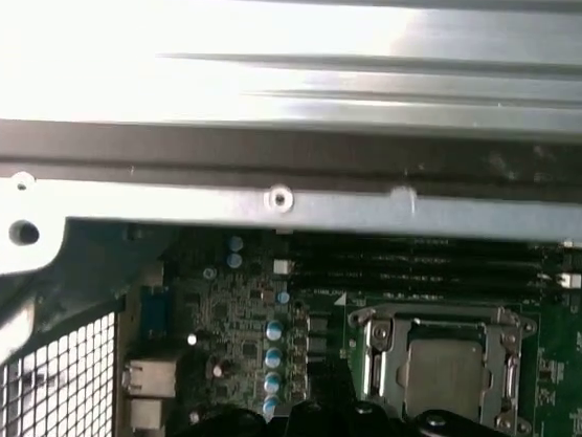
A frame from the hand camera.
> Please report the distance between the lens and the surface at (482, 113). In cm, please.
Maybe 25 centimeters.
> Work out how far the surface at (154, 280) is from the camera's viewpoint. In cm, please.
The depth is 21 centimeters.
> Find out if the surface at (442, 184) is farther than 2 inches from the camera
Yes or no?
Yes.
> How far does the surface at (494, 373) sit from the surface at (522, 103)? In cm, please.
Approximately 16 centimeters.
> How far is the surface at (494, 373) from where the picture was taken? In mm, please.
217 millimeters from the camera.
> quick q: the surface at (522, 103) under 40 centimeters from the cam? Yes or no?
Yes.
